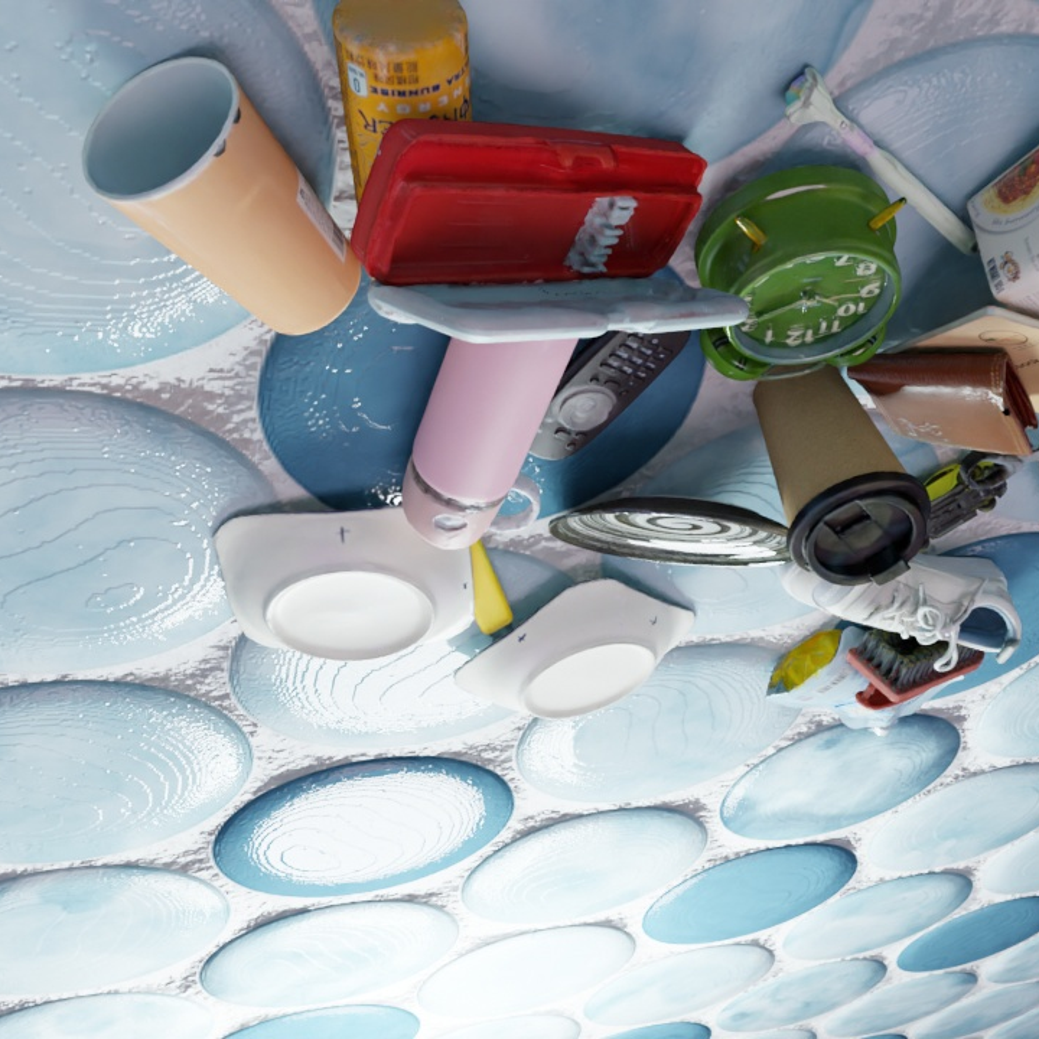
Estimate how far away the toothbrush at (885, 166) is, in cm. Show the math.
Opposite edges: (795, 77), (966, 253)
True span across the view ~ 13.8 cm
Span in the image = sqrt((966 - 795)**2 + (253 - 77)**2) = 245 px
Focal length ~ 1320 px
Distance = focal length * true span / span in the image = 1320 * 13.8 / 245 = 74.4 cm
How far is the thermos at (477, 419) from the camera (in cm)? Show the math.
Opposite edges: (454, 293), (454, 549)
True span across the view ~ 15.0 cm
Span in the image = 549 - 293 = 256 px
Distance = focal length * true span / span in the image = 1320 * 15.0 / 256 = 77.3 cm
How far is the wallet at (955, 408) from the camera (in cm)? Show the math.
Opposite edges: (848, 376), (1028, 396)
True span across the view ~ 11.7 cm
Span in the image = sqrt((1028 - 848)**2 + (396 - 376)**2) = 181 px
Distance = focal length * true span / span in the image = 1320 * 11.7 / 181 = 85.3 cm
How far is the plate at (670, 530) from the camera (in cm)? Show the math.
Opposite edges: (549, 521), (787, 538)
True span across the view ~ 16.2 cm
Span in the image = sqrt((787 - 549)**2 + (538 - 521)**2) = 239 px
Distance = focal length * true span / span in the image = 1320 * 16.2 / 239 = 89.5 cm
